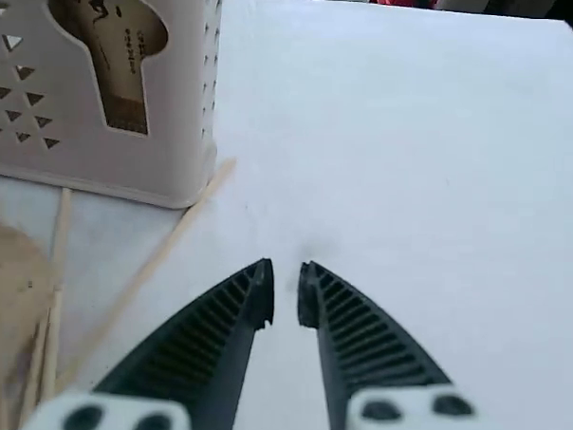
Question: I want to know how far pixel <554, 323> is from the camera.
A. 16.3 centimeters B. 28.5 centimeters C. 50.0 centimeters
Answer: B

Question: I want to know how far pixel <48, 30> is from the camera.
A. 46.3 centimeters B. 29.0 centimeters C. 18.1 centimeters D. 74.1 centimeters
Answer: C

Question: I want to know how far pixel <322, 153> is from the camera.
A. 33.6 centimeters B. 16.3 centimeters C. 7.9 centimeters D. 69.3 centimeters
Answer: A

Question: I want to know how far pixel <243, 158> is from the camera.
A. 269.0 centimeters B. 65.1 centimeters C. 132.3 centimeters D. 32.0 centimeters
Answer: D

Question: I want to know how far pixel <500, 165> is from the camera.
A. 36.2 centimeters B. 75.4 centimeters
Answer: A

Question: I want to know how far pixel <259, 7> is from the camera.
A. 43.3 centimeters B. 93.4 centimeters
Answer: A

